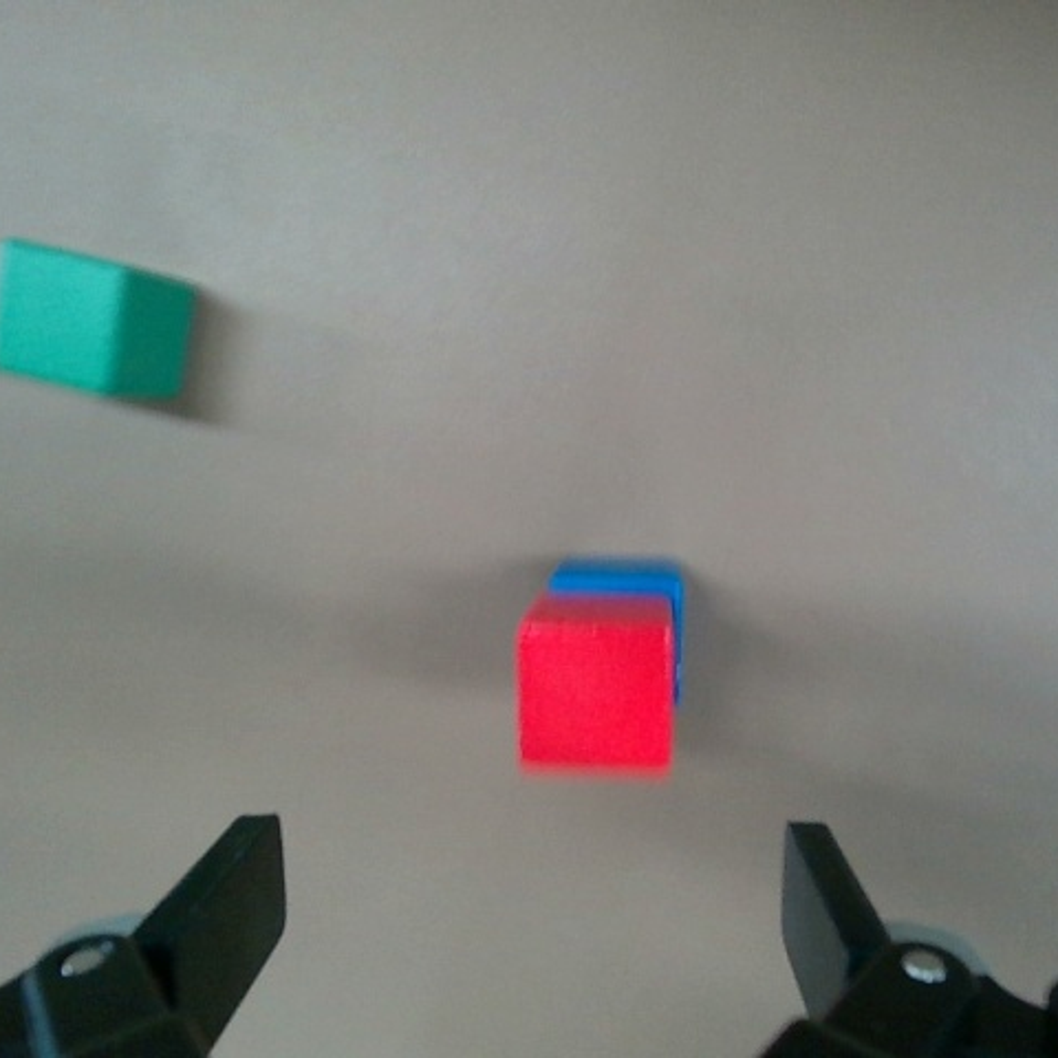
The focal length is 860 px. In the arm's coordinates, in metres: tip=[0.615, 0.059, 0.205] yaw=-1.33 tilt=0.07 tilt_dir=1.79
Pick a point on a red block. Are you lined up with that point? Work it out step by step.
Red block: at (596, 655)
Spot straight below the gripper: (584, 687)
Offset right in the picture ≈ 0.004 m
Offset up in the picture ≈ 0.010 m
Picture right, in the arm's axes = (cos(yaw), sin(yaw)) = (cos(-1.33), sin(-1.33)) = (0.238, -0.971)
Picture up, in the arm's axes = (-sin(yaw), cos(yaw)) = (0.971, 0.238)
Move = offset right × picture right + offset up × picture up = 0.004 × (0.238, -0.971) + 0.010 × (0.971, 0.238) = (0.011, -0.002) m
New position = tip + move = (0.615, 0.059) + (0.011, -0.002) = (0.626, 0.057) m
Distance to move = √(0.011² + (-0.002)²) = 0.011 m
Lined up (within 0.02 m)? 0.011 < 0.02, so yes
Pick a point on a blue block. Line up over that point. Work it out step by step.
Blue block: at (600, 574)
Spot straight below the gripper: (584, 687)
Offset right in the picture ≈ 0.001 m
Offset up in the picture ≈ 0.024 m
Picture right, in the arm's axes = (cos(yaw), sin(yaw)) = (cos(-1.33), sin(-1.33)) = (0.238, -0.971)
Picture up, in the arm's axes = (-sin(yaw), cos(yaw)) = (0.971, 0.238)
Move = offset right × picture right + offset up × picture up = 0.001 × (0.238, -0.971) + 0.024 × (0.971, 0.238) = (0.024, 0.005) m
New position = tip + move = (0.615, 0.059) + (0.024, 0.005) = (0.639, 0.064) m
Distance to move = √(0.024² + 0.005²) = 0.025 m
Already lined up (within 0.02 m)? 0.025 ≥ 0.02, so no
